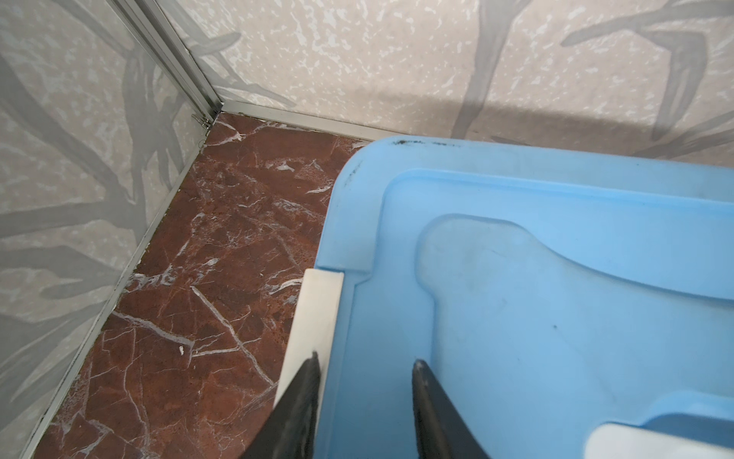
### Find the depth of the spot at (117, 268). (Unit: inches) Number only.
13.7

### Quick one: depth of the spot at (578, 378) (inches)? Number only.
3.7

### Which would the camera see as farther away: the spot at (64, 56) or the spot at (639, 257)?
spot at (64, 56)

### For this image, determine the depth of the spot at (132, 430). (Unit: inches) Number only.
9.8

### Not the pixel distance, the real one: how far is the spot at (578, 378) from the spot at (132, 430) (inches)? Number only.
14.5

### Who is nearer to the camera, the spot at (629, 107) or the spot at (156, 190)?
spot at (629, 107)

